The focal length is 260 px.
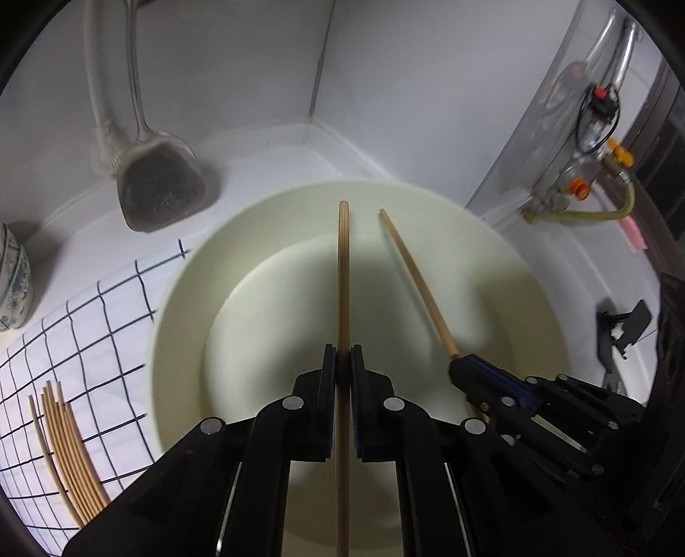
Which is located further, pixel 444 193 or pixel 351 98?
pixel 351 98

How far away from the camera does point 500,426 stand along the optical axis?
0.297 ft

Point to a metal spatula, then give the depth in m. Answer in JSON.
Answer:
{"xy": [160, 188], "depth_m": 0.192}

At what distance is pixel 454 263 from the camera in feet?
0.784

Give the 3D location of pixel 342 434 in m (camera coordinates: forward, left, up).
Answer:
(0.101, 0.000, -0.064)

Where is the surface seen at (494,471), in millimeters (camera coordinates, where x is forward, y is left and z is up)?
(46, -39, -47)

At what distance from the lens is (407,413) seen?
0.073m

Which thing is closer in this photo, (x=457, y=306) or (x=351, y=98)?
(x=457, y=306)

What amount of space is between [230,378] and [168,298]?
69 millimetres

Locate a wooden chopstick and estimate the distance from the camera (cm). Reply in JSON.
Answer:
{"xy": [343, 278], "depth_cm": 15.0}

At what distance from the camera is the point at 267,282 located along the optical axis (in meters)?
0.196

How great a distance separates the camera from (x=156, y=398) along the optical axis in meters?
0.093

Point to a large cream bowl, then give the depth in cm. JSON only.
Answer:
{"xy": [179, 300], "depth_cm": 12.6}

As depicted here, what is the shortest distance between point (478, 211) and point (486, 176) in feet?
0.221

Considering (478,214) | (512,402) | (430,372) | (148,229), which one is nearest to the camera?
(512,402)

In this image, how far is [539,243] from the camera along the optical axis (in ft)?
1.191

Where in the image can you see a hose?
(597,215)

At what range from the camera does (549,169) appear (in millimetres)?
321

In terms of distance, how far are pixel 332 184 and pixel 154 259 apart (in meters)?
0.167

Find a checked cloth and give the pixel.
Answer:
(98,317)

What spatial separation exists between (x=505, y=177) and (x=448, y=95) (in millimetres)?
103

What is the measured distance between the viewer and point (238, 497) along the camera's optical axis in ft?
0.132
